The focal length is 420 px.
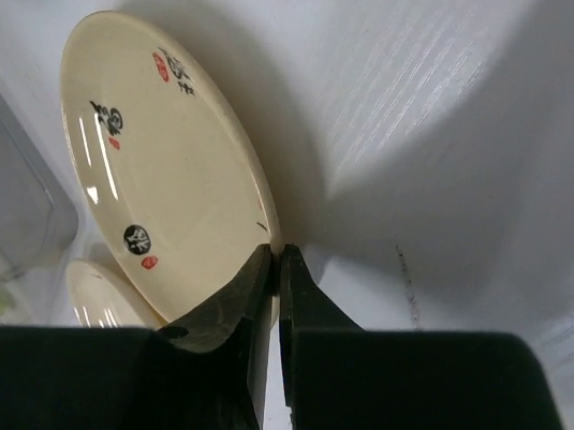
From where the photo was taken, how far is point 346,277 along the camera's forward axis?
0.15m

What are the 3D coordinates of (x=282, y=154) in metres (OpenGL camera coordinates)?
(-0.001, 0.021, -0.145)

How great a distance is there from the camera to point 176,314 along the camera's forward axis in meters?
0.22

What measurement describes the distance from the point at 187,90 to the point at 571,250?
0.427 ft

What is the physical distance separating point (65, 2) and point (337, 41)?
0.16 meters

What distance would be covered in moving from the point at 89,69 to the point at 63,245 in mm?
175

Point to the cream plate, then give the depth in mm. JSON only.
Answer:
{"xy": [158, 162], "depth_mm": 194}

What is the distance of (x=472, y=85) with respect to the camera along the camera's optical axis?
9.5cm

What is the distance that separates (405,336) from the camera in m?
0.03

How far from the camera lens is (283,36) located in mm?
124

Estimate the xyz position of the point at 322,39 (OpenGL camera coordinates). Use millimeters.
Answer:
(10, 49, -116)

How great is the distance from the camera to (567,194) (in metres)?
0.09

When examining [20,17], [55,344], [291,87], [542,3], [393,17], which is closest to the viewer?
[55,344]

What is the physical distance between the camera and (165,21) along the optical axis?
0.16m

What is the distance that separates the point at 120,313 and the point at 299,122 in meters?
0.21

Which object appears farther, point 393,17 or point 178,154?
point 178,154

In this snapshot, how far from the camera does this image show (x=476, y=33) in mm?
90

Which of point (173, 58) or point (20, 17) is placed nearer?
point (173, 58)
